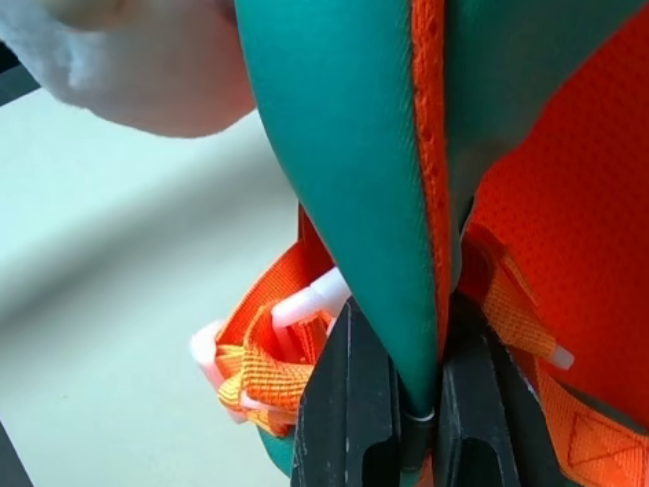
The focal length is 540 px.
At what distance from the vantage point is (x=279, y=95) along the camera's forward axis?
0.260ft

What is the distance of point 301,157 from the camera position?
83 millimetres

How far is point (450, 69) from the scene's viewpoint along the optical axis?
0.071m

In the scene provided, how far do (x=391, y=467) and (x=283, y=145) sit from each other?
5.2 centimetres

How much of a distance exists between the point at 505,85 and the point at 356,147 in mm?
23

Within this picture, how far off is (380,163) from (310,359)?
3.26 inches

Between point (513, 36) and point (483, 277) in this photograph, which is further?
point (483, 277)

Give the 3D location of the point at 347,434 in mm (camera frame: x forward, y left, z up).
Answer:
(78, -3, -28)

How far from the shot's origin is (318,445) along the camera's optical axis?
0.078 m

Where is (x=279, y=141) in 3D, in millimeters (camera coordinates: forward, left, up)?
(84, 7, 16)

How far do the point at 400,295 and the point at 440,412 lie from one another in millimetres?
22

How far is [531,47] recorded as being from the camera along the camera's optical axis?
7.2 centimetres

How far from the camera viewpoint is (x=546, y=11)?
6.9 cm

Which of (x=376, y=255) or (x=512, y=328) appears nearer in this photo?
(x=376, y=255)

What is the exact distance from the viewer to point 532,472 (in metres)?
0.070

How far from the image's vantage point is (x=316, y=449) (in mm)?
77

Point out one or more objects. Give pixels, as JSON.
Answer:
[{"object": "orange straps", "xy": [272, 354]}]
